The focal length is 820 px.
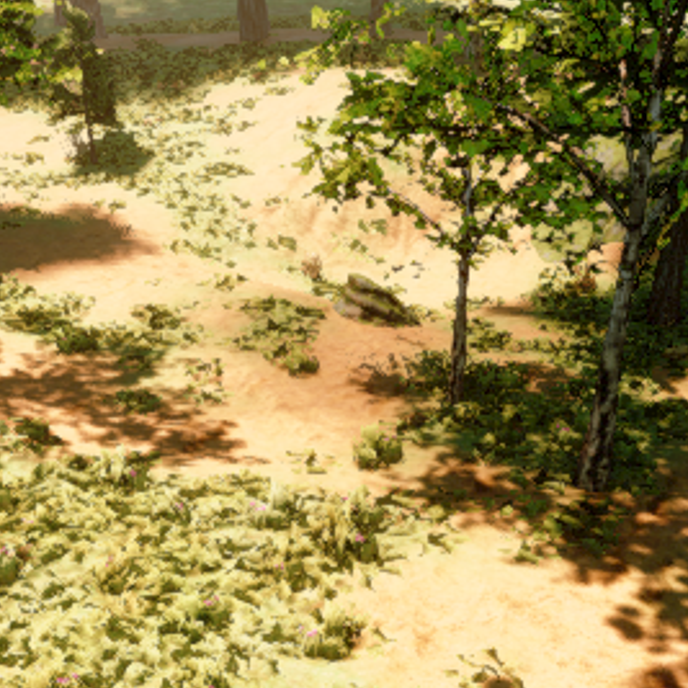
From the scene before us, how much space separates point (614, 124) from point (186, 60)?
22.6m

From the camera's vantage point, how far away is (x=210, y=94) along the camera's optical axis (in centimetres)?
2716

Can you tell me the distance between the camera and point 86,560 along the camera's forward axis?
28.4ft

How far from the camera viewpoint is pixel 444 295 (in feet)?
66.3

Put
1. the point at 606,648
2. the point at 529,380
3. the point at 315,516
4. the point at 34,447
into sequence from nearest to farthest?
the point at 606,648 < the point at 315,516 < the point at 34,447 < the point at 529,380

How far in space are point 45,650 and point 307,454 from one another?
5.18 m

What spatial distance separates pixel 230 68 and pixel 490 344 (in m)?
16.3

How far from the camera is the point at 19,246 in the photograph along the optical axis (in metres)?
19.0

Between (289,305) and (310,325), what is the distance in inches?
37.3

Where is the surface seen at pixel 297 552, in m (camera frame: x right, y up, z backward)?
(-0.51, -2.29, -8.73)

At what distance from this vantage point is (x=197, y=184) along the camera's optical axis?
2243 cm

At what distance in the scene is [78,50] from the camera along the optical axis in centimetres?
2286

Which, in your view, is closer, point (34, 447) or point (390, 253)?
point (34, 447)

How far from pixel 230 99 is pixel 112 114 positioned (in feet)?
12.6

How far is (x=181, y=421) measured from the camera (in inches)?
498

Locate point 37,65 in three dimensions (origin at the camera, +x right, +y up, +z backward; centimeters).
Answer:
(-1065, 919, -3125)

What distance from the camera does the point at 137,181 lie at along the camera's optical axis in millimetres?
22622

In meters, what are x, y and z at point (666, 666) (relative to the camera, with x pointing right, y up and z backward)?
(2.93, -2.92, -7.08)

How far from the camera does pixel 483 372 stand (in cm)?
1405

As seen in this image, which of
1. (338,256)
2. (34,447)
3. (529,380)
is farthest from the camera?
(338,256)

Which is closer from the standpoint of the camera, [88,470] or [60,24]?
[88,470]

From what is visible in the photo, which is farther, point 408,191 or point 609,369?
point 408,191

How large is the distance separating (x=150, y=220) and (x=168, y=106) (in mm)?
6858
